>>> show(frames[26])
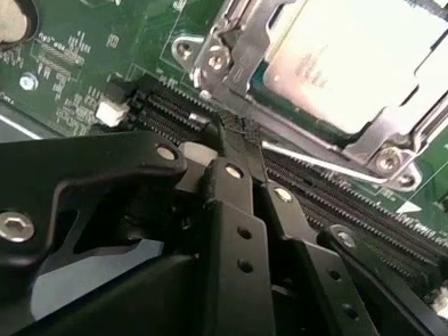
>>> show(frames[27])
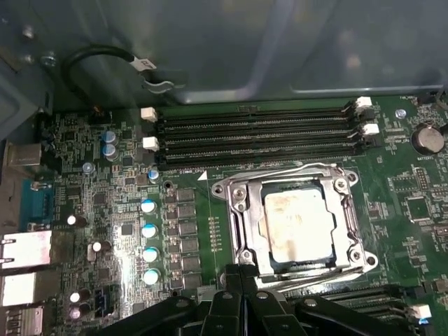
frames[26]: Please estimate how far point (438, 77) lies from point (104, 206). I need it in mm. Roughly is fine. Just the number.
107

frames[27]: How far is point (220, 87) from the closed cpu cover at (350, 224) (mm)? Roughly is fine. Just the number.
124

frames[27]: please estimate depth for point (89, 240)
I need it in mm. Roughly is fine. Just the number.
166

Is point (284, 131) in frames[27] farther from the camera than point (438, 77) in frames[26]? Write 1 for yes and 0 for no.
1

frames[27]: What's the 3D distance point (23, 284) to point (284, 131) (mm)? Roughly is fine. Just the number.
173

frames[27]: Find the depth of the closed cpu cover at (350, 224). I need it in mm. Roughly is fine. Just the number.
179

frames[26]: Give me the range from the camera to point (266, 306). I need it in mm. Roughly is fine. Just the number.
75

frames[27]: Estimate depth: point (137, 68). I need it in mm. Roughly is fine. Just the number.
155

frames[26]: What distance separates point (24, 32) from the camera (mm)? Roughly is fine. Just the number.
164

